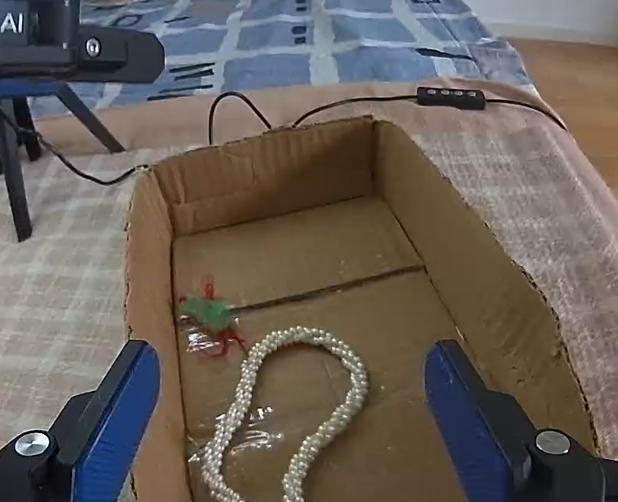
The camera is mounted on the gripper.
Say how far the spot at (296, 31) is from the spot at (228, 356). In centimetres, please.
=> Close to 58.5 centimetres.
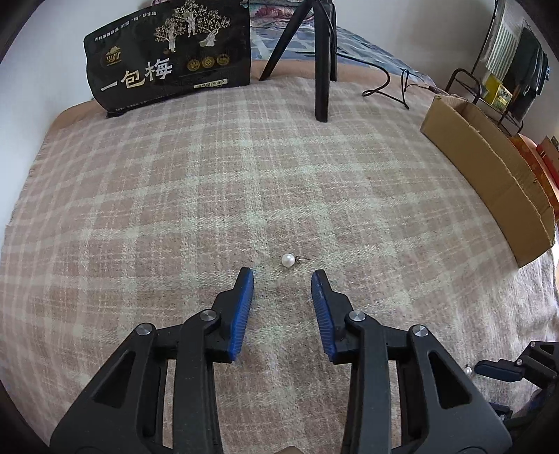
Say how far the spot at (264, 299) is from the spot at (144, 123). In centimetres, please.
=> Close to 24.2 centimetres.
